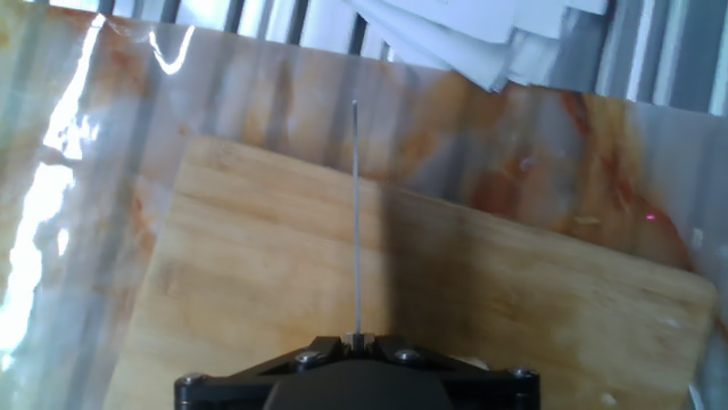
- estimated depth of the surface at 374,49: 0.33m
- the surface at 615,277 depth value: 0.31m
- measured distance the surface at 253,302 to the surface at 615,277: 0.22m
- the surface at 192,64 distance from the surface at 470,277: 0.22m
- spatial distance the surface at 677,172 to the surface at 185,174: 0.31m
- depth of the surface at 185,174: 0.30m
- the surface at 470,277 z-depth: 0.31m
